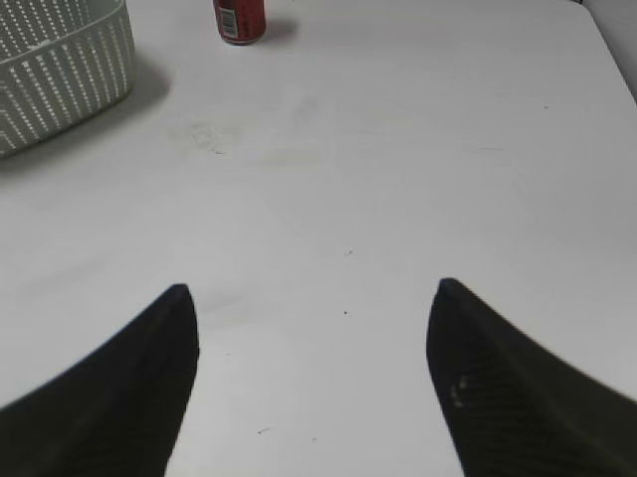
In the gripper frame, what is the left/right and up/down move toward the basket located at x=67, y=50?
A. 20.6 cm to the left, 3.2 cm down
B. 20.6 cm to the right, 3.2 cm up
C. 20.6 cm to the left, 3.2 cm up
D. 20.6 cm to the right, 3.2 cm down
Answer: C.
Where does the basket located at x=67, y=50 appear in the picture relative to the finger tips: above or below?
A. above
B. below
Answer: A.
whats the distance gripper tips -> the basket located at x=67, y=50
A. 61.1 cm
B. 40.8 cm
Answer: B.
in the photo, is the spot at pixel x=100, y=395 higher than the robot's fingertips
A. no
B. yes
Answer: A.
